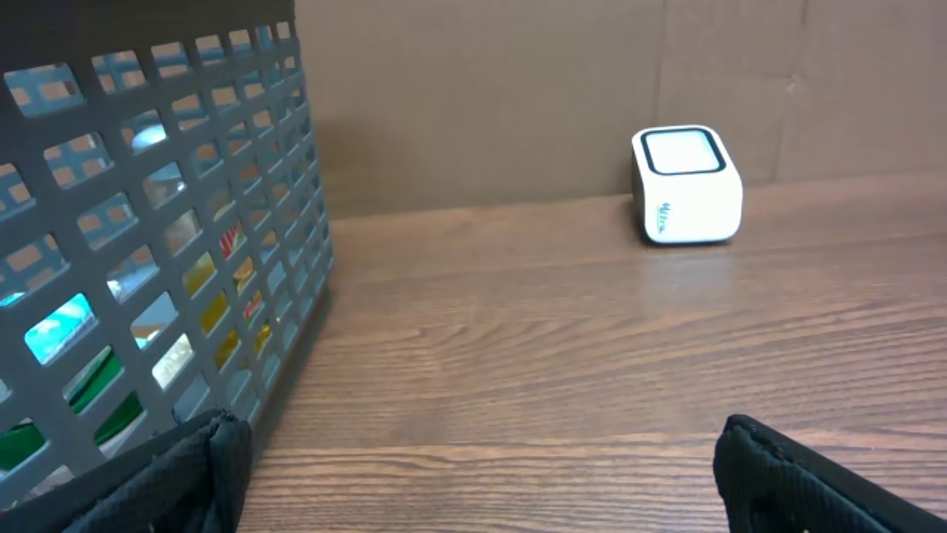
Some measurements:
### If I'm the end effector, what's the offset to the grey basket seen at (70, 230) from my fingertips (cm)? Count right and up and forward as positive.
(-13.3, 1.4, 7.6)

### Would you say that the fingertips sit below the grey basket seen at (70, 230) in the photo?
yes

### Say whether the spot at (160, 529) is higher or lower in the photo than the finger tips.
lower

